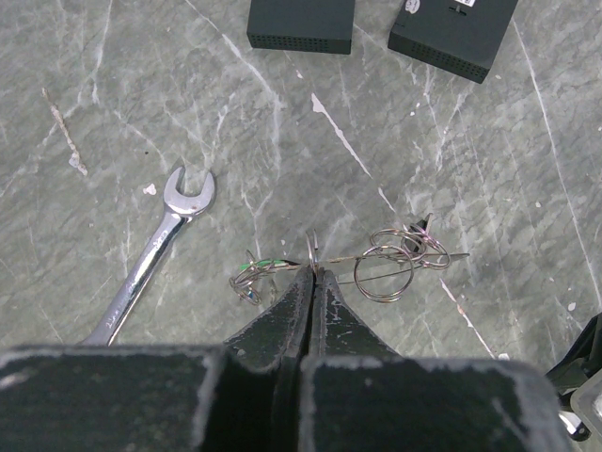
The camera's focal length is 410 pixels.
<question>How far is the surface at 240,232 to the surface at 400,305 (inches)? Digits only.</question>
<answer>6.3</answer>
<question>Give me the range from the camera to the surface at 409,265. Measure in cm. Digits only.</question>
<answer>35.9</answer>
